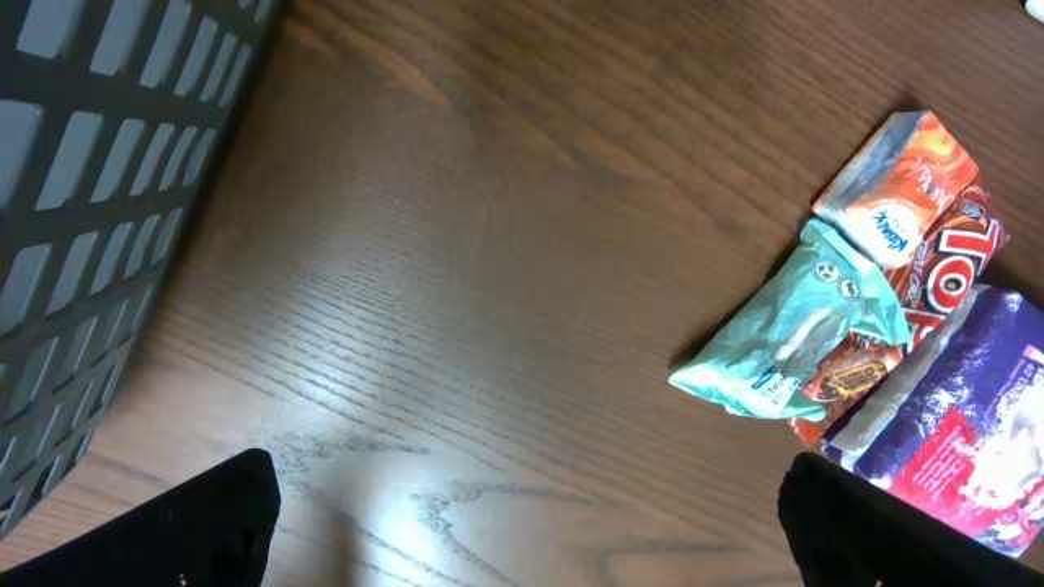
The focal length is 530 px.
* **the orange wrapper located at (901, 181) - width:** 2.9 in
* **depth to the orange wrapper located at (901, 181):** 11.0 in
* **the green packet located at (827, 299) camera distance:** 11.1 in
